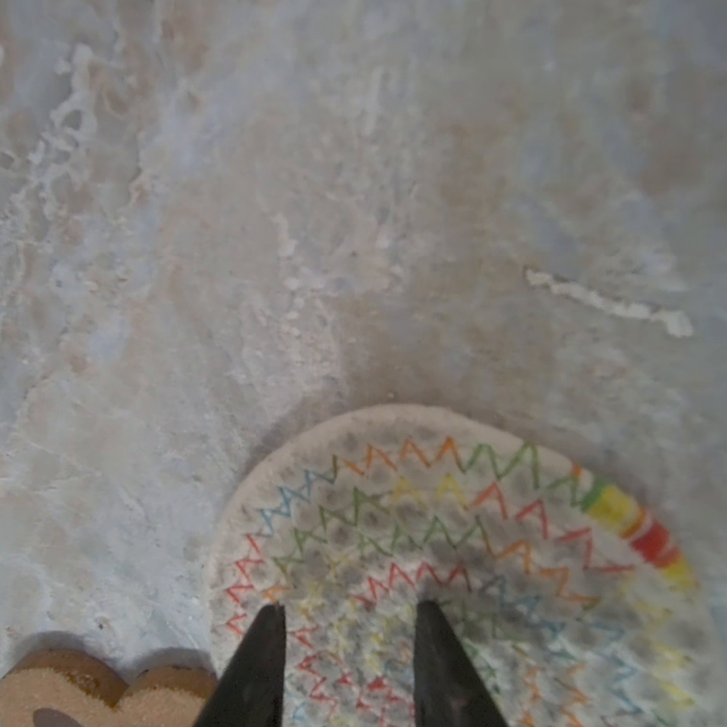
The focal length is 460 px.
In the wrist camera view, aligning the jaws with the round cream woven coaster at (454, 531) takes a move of 21 mm right and 19 mm up.
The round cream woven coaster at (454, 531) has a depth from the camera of 91 mm.
